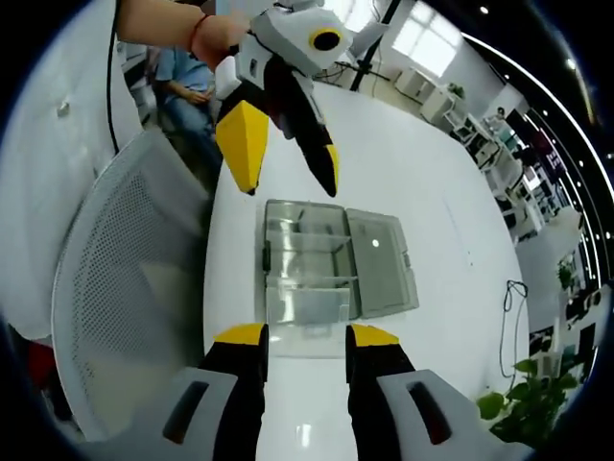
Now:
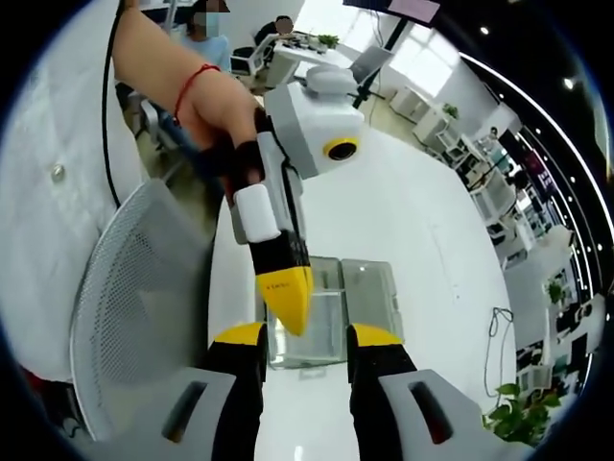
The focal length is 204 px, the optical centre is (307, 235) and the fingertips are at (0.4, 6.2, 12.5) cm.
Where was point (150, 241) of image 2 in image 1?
[145, 185]
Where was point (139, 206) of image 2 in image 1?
[137, 149]
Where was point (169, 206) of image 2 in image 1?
[166, 153]
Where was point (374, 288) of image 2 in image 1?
[383, 241]
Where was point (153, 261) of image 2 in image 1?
[147, 207]
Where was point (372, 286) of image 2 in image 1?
[381, 239]
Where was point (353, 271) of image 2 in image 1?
[359, 221]
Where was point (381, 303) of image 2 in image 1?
[391, 258]
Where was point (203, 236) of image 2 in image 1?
[202, 191]
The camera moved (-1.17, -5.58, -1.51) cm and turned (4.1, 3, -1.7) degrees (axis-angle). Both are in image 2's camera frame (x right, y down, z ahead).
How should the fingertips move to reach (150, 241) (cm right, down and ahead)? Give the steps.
Match in image 1: (145, 185)
Lens distortion: too large to triangulate
Depth ≈ 17.7 cm
Right of the camera ≈ -17.6 cm
Down from the camera ≈ 0.7 cm
From the fingertips = (right, down, depth) - fingertips = (-17.6, 0.7, 17.7) - (0.4, 6.2, 12.5) = (-18.0, -5.5, 5.2) cm
Between the fingers? no
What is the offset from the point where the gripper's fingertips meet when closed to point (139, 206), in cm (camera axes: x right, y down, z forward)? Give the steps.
Match in image 1: (137, 149)
Lens distortion: too large to triangulate
Depth ≈ 15.4 cm
Right of the camera ≈ -17.2 cm
Down from the camera ≈ -3.0 cm
From the fingertips = (right, down, depth) - fingertips = (-17.2, -3.0, 15.4) - (0.4, 6.2, 12.5) = (-17.6, -9.2, 2.9) cm
Between the fingers? no
